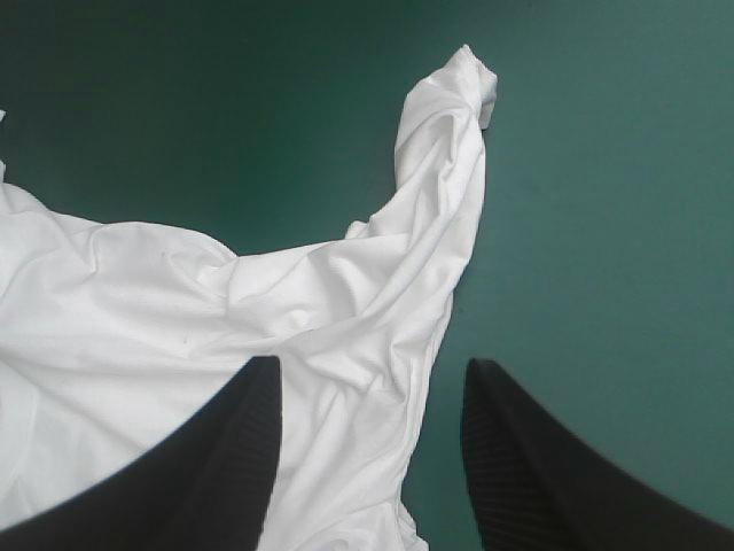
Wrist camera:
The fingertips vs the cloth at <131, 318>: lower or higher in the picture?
Lower

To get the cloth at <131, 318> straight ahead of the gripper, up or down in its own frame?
Down

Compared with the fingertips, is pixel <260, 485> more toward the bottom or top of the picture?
Bottom

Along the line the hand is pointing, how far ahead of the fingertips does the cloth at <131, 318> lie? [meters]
0.263 meters

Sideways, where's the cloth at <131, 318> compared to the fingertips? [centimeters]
Left by 17.1 centimeters

